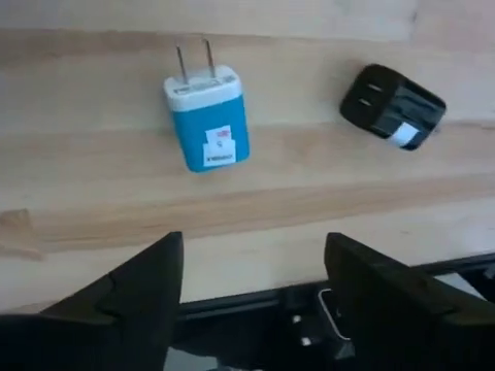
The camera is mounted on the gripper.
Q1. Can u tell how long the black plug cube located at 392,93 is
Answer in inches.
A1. About 1.9 inches.

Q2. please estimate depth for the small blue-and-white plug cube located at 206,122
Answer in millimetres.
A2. About 143 millimetres.

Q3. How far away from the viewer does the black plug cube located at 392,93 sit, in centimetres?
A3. About 16.2 centimetres.

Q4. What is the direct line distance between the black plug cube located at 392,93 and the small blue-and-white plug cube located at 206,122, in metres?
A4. About 0.093 metres.

